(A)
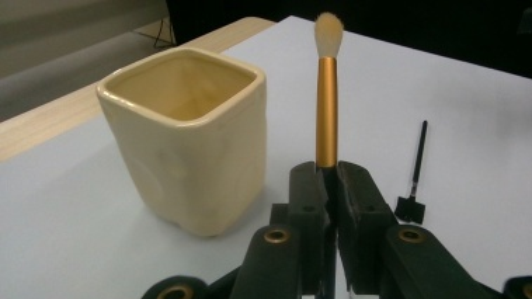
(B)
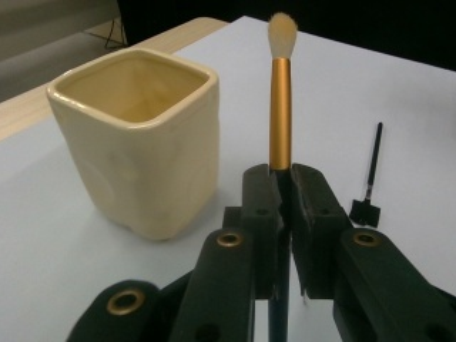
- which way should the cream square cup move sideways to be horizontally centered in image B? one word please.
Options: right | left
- right
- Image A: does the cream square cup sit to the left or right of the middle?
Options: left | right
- left
